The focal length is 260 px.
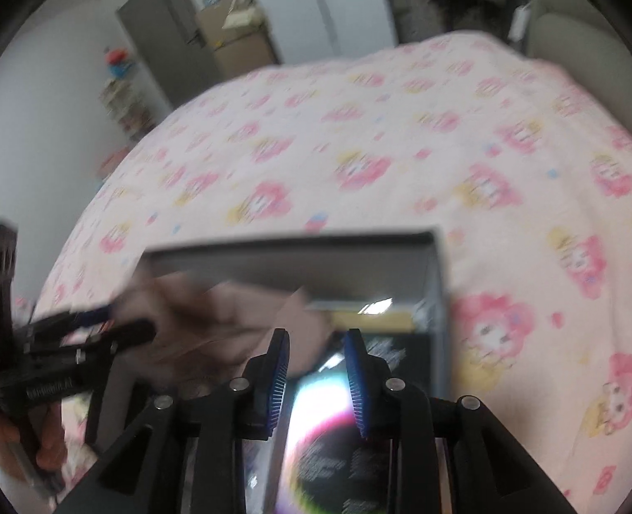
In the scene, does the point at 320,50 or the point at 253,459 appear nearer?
the point at 253,459

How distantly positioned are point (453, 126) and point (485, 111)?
0.104 m

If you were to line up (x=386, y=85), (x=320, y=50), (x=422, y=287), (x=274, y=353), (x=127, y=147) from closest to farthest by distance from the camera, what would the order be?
(x=274, y=353) < (x=422, y=287) < (x=386, y=85) < (x=320, y=50) < (x=127, y=147)

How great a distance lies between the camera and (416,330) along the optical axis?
18.7 cm

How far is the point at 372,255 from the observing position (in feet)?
0.625

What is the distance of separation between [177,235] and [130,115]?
2.343 metres

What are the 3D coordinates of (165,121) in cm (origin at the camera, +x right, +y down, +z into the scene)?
(-74.5, -68.6, 97.6)

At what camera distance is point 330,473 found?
0.138 meters

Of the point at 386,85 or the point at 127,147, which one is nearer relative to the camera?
the point at 386,85

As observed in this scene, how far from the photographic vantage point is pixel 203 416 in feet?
0.193

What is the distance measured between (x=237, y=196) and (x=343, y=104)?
1.095 ft

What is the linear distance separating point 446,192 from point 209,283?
315 millimetres

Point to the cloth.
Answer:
(220, 318)

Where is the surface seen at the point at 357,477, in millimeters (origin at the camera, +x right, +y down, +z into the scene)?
(30, 158, 131)

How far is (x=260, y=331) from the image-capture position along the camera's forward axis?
0.697 ft

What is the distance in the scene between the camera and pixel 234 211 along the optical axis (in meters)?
0.388

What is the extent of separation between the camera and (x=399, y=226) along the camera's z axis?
11.37 inches

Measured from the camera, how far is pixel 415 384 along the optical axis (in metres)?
0.163
